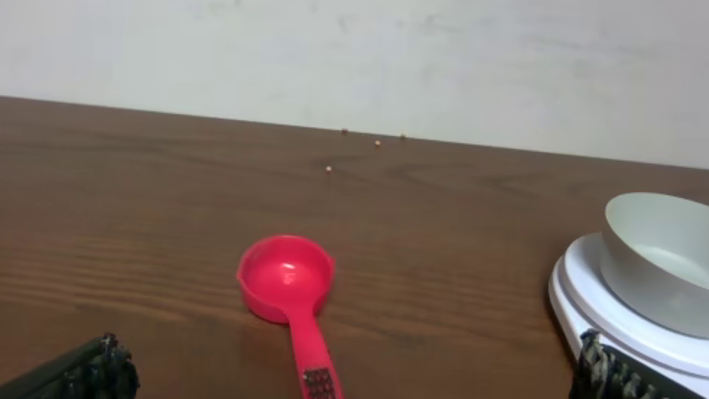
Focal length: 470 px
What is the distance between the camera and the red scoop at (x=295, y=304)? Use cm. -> approximately 30.0 cm
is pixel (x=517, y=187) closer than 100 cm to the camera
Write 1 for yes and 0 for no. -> 1
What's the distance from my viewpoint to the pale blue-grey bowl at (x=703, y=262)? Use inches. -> approximately 13.8 in
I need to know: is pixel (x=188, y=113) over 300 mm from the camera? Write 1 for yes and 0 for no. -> 1
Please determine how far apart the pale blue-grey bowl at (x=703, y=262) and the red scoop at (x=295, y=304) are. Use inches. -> approximately 12.1 in
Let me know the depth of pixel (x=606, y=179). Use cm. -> approximately 56.6 cm
